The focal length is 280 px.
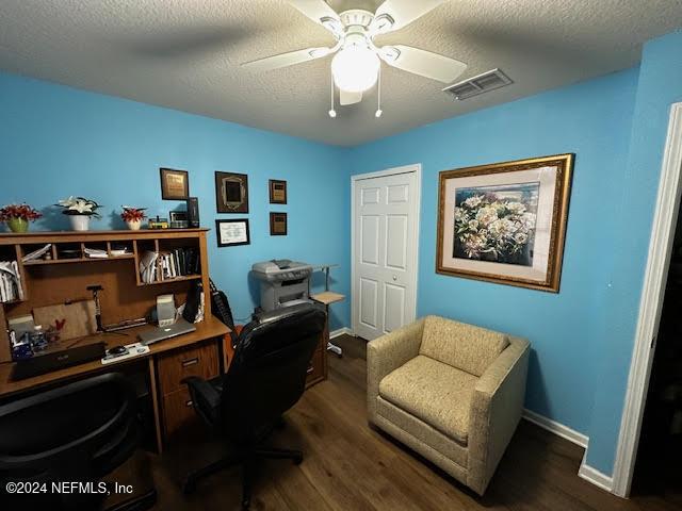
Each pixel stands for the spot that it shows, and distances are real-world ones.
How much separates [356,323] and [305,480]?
1997 millimetres

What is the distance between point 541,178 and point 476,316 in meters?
1.17

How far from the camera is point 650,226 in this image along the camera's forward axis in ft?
4.39

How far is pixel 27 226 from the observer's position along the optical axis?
1.58 metres

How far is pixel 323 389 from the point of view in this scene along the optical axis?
2490 mm

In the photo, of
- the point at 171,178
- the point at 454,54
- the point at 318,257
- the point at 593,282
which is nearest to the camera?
the point at 454,54

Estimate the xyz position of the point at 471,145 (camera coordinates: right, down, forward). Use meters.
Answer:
(1.08, -0.91, 2.29)

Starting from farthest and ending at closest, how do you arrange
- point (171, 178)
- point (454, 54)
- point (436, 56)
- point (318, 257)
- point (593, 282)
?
point (318, 257) → point (171, 178) → point (593, 282) → point (454, 54) → point (436, 56)

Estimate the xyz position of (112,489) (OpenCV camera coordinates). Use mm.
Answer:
(-1278, 1307, 1553)

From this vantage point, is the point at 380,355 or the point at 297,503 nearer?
the point at 297,503

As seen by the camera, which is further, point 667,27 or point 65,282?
point 65,282

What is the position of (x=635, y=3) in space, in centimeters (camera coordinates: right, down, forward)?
(117, -100, 111)

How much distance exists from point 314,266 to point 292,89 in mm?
1681

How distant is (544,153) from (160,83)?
2.60 meters

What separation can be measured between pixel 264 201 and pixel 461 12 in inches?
83.1

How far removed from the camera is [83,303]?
6.19 feet

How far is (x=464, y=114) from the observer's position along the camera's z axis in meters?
2.31

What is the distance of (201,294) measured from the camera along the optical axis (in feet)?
6.97

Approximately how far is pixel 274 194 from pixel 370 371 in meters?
1.90

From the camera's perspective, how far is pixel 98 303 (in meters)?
1.93

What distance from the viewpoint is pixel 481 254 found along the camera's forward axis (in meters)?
2.28

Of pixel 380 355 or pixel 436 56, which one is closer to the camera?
pixel 436 56

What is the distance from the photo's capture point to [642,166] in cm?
134
